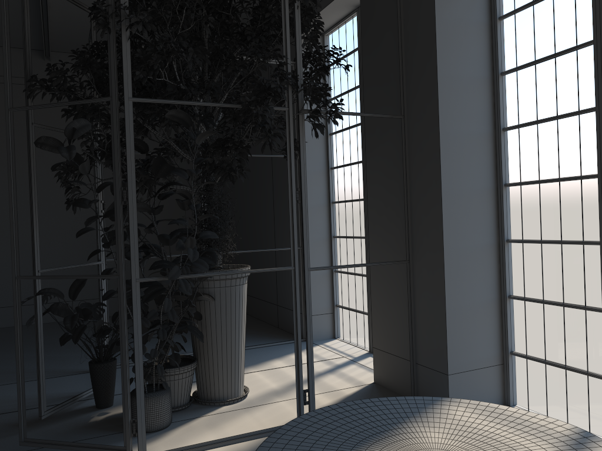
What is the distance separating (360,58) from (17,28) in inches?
197

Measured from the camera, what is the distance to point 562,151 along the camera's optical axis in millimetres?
3487

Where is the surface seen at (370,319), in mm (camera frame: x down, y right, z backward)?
(1027, 752, -5675)

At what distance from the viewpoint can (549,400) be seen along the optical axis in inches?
144

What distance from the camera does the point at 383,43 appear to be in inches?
170

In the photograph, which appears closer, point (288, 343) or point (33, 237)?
point (33, 237)

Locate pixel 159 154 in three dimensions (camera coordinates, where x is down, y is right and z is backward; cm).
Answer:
(-57, -113, -418)

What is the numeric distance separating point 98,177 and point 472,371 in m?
3.49

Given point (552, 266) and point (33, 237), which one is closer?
point (552, 266)

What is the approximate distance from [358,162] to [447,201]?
7.06 ft

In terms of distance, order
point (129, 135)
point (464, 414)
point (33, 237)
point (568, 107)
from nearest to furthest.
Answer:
point (464, 414) < point (129, 135) < point (568, 107) < point (33, 237)

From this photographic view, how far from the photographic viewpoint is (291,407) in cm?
410

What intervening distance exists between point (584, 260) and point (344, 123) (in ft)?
11.0

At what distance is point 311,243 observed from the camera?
633cm

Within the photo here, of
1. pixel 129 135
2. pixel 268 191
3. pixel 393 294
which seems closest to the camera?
pixel 129 135

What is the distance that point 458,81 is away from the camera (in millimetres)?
3821

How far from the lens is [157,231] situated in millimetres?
4206

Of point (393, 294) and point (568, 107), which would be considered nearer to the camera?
point (568, 107)

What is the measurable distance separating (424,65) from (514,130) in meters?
0.82

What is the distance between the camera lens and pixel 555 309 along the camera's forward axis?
3.58 meters

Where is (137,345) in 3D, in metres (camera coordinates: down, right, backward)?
(0.74, -1.00, -3.21)

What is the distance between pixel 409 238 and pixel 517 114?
1197 millimetres

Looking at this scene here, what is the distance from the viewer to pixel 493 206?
3.95 m
